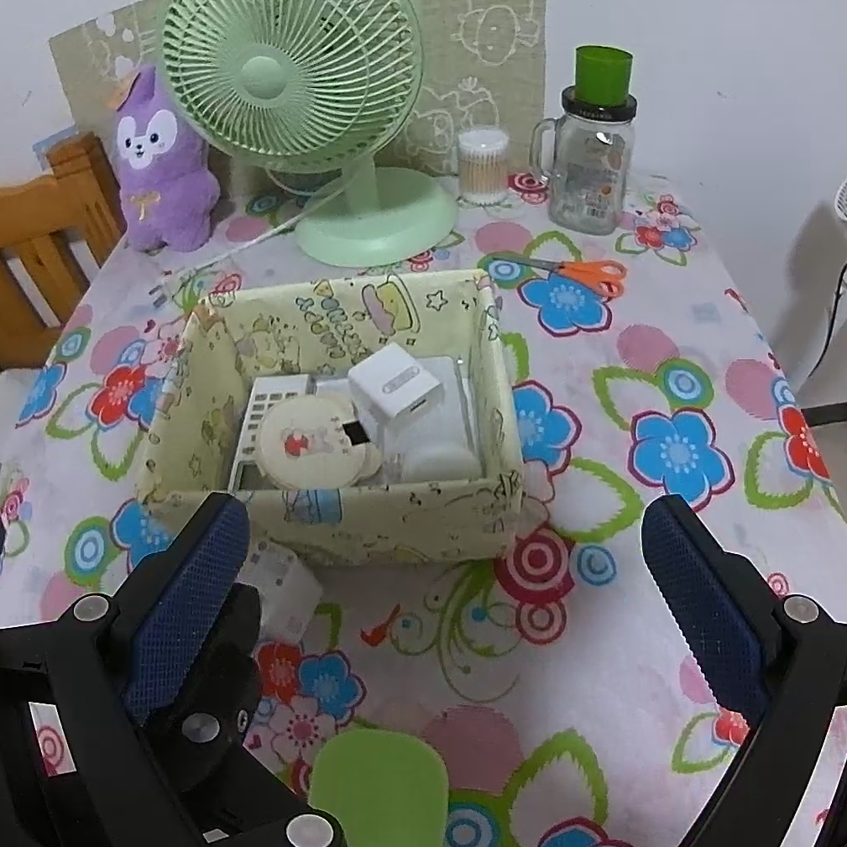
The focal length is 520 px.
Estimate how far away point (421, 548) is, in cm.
26.5
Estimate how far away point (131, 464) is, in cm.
34.9
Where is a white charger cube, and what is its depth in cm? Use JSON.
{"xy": [389, 385], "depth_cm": 30.5}
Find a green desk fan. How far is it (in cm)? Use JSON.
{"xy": [291, 52], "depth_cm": 29.4}
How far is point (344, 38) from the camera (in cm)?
29.1
